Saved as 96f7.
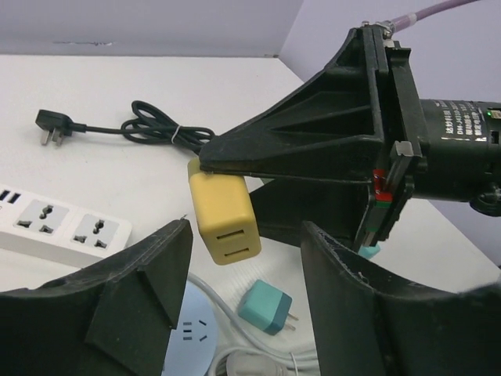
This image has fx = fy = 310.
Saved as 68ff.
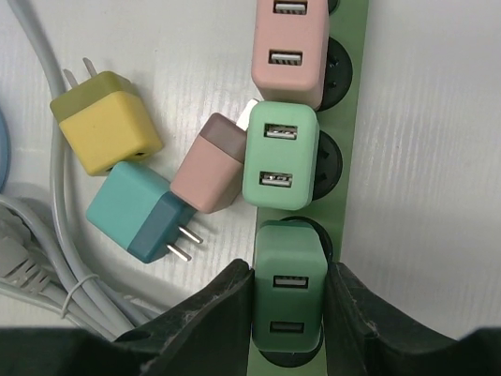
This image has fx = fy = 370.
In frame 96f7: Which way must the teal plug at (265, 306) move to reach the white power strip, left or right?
left
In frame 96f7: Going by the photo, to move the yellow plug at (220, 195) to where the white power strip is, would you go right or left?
left
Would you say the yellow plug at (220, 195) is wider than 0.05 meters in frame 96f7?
no
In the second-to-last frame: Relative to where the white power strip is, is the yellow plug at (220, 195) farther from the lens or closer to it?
closer
